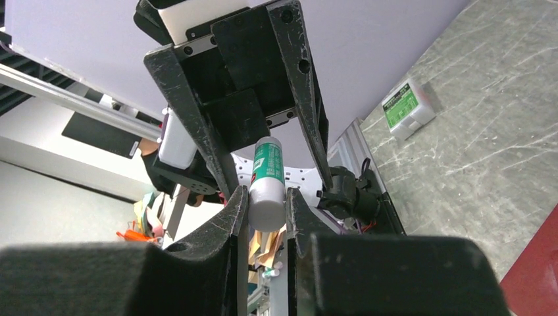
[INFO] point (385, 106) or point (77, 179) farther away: Point (77, 179)
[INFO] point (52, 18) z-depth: 67.5 cm
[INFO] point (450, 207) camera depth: 46.4 cm
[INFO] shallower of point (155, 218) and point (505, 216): Point (505, 216)
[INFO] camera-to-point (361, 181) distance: 66.3 cm
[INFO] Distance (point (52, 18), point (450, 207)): 94.8 cm
